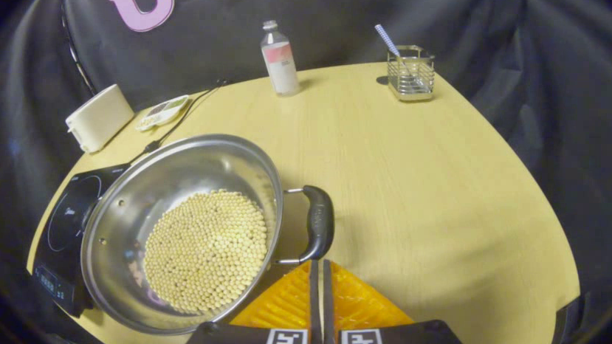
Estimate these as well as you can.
> Which is the closer of the two, the spot at column 340, row 292 or the spot at column 410, row 75?
the spot at column 340, row 292
> which one closer to camera, the spot at column 272, row 105 or the spot at column 277, row 192?
the spot at column 277, row 192
> What's the distance from my viewpoint to the spot at column 471, row 12?
38.9 cm
> The spot at column 417, row 249 or the spot at column 173, row 249: which one is nearer the camera?
the spot at column 417, row 249
> Next, the distance between the spot at column 471, row 12 and the spot at column 173, row 249.
87.0 cm
> Report the point-to-point distance between the spot at column 272, row 105 and the spot at column 277, row 192.
32.5 cm
